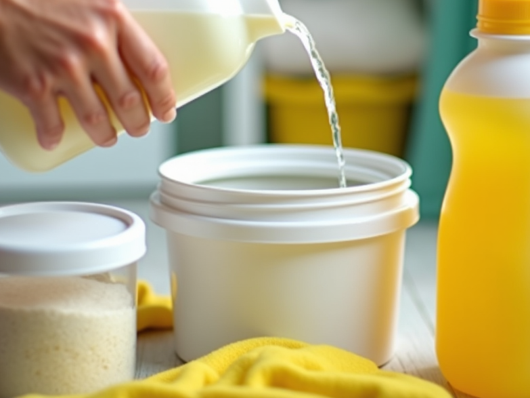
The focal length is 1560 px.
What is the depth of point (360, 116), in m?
1.68
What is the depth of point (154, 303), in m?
1.17
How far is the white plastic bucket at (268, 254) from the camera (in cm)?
104.9
